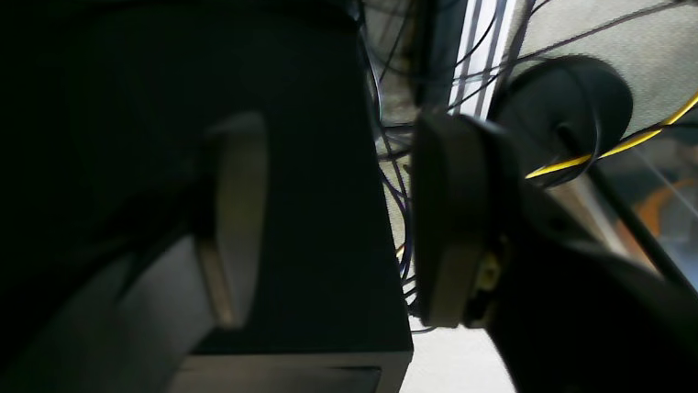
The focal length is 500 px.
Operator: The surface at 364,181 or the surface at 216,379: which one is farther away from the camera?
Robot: Looks like the surface at 364,181.
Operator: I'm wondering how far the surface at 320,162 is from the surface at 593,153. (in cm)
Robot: Just about 54.5 cm.
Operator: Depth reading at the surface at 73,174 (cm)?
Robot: 35.2 cm from the camera.
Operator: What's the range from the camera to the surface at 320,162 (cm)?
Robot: Roughly 36.8 cm.
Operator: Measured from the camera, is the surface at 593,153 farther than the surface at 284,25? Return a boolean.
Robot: true
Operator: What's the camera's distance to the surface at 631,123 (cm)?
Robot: Close to 72.9 cm.
